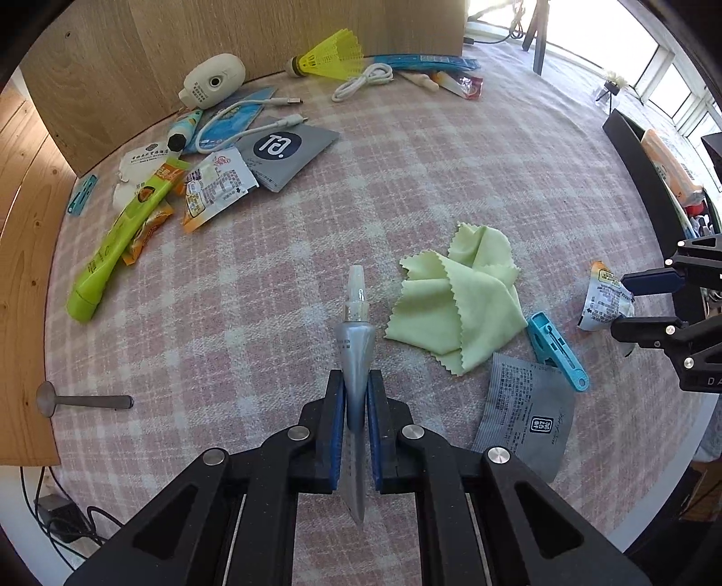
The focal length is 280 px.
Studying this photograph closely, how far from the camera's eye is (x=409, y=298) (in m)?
0.15

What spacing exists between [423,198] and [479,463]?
0.16 m

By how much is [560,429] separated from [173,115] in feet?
1.61

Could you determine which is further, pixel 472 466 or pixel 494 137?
pixel 494 137

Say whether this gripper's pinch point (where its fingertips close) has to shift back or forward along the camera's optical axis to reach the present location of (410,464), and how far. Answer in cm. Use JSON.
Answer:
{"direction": "back", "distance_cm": 6.1}

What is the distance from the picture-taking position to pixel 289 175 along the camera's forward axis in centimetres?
18.1

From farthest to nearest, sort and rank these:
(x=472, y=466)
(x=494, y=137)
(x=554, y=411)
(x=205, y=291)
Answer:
(x=494, y=137), (x=205, y=291), (x=554, y=411), (x=472, y=466)

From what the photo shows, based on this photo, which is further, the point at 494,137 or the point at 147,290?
the point at 494,137

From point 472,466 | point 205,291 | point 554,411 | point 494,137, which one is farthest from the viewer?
point 494,137

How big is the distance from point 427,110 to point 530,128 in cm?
10.9

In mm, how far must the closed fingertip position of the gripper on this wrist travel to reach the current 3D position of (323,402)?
32

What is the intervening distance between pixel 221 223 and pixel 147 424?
0.496 feet

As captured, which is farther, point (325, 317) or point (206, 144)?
point (206, 144)

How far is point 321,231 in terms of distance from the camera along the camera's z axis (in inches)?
6.68

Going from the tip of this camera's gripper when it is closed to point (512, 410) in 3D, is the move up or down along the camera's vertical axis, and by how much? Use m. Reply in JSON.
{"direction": "down", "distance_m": 0.024}

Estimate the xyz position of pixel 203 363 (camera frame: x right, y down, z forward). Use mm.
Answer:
(-92, 35, 147)

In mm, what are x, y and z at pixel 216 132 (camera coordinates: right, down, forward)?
(-138, -171, 210)

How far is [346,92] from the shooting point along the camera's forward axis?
20.2cm

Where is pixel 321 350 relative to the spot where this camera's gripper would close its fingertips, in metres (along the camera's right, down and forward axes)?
(-0.019, -0.011, 0.019)

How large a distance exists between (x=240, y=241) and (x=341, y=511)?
0.582 feet

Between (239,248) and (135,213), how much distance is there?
119mm

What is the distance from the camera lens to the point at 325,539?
11.8 cm

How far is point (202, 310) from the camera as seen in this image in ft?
0.52

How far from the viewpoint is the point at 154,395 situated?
5.53 inches

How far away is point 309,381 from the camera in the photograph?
5.68 inches

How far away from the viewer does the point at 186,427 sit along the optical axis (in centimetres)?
13.5

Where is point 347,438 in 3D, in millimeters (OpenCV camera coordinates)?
(-4, 59, 115)
